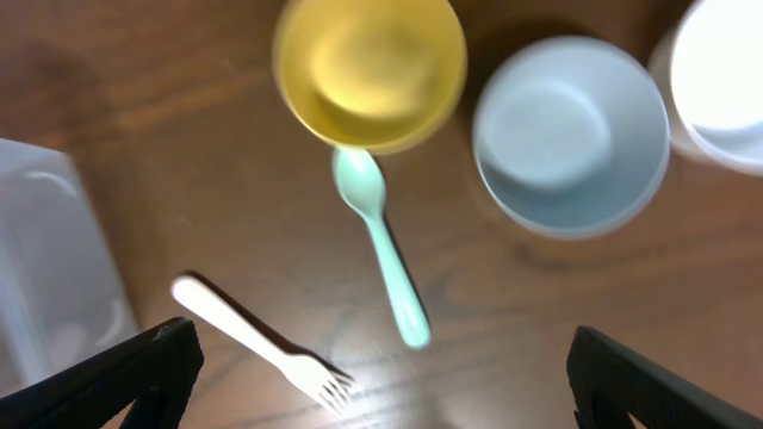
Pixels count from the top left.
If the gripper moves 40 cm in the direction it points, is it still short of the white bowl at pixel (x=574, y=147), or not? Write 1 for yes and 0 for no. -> 0
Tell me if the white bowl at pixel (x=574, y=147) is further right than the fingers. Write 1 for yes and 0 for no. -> 1
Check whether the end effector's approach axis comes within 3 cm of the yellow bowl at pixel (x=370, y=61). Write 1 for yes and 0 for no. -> 0
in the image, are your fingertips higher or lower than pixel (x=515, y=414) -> Higher.
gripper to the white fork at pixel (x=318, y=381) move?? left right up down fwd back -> 4.7 cm left / 17.1 cm down / 14.5 cm forward.
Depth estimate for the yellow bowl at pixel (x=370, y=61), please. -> 28.7 cm.
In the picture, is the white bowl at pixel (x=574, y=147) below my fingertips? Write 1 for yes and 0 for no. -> 0.
